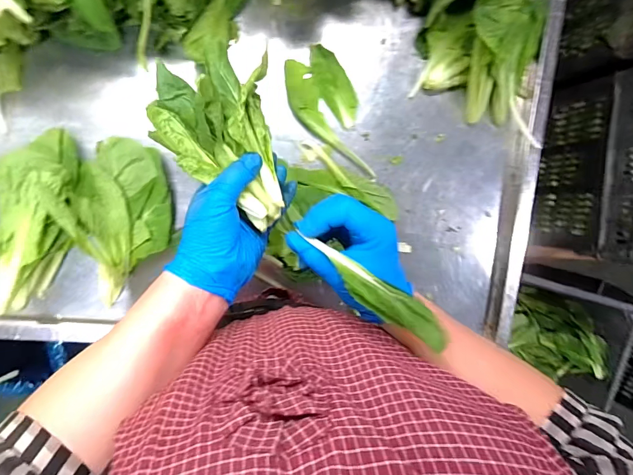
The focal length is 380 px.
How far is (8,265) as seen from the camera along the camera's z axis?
0.404 m

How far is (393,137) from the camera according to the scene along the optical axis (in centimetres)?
51.4

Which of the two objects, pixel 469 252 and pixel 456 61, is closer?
pixel 456 61

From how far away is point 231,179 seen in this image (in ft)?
1.058

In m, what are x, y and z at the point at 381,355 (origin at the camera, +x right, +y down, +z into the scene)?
(0.046, 0.086, 0.280)

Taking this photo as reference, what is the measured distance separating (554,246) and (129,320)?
133.1 cm

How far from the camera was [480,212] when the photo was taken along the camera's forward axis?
547mm

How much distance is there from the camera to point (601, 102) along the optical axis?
3.518ft

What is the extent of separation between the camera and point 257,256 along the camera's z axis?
0.352 metres

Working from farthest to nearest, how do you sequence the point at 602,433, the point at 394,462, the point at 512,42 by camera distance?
the point at 512,42 → the point at 602,433 → the point at 394,462

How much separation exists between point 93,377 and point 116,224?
21.6 centimetres

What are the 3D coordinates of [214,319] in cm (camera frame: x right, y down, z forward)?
(-9.0, 7.1, 32.2)

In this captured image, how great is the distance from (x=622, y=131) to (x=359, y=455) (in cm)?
115.5

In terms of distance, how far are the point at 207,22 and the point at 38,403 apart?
0.415 m

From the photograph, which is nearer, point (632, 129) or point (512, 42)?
point (512, 42)

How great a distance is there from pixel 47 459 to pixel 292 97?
0.436 meters

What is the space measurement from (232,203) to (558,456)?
0.274 m

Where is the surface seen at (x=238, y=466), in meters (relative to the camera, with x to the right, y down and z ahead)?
(-0.039, 0.114, 0.185)

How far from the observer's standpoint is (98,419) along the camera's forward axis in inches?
10.07

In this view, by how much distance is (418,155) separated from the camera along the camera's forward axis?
52.3cm

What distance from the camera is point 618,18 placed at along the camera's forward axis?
102.4 centimetres

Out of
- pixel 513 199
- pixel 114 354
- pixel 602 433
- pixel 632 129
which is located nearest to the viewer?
pixel 114 354
